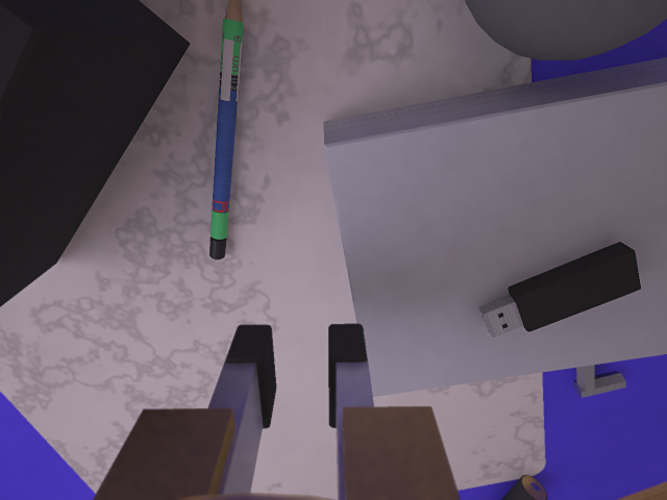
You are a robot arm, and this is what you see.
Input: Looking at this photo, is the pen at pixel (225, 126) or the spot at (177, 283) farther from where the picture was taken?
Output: spot at (177, 283)
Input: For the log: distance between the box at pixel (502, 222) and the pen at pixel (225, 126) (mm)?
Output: 108
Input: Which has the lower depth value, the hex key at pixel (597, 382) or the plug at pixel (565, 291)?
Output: plug
